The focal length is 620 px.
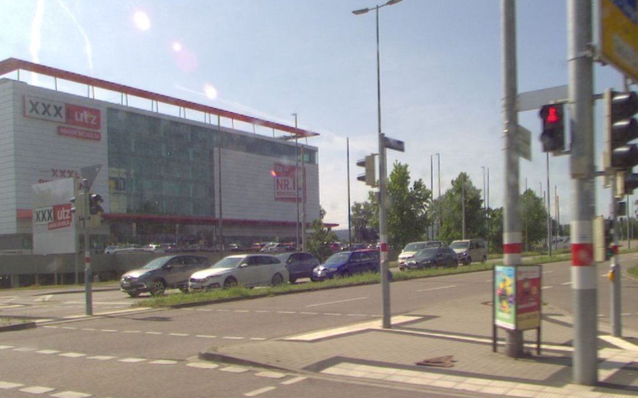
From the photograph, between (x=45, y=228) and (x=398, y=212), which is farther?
(x=398, y=212)

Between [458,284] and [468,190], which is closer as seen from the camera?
[458,284]

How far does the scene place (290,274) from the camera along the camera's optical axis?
85.6 ft

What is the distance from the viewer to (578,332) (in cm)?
1099

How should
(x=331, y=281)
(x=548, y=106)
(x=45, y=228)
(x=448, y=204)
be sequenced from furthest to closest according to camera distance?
(x=448, y=204) → (x=45, y=228) → (x=331, y=281) → (x=548, y=106)

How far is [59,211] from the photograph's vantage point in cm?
3740

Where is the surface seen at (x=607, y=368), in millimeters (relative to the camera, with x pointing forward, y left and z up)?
(7794, -3779, -2123)

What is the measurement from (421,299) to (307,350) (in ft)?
30.8

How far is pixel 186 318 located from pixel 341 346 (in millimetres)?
6386

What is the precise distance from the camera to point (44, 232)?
38461 millimetres

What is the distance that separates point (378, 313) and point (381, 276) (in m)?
12.8

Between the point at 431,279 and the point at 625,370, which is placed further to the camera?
the point at 431,279

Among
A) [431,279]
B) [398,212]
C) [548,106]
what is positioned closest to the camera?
[548,106]

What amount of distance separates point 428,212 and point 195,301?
47907mm

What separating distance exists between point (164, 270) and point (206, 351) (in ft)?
54.7

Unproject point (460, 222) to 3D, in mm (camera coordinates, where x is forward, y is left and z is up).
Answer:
(78302, -18139, -2975)

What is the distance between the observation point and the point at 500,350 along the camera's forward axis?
9.05m

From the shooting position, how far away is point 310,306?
1665 centimetres

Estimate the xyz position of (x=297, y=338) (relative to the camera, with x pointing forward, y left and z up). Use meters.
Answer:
(10.41, 0.37, -2.31)

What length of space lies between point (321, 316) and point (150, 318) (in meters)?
4.34

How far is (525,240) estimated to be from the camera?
28.0ft

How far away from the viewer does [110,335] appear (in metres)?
11.9

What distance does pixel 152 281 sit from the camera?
2413 cm
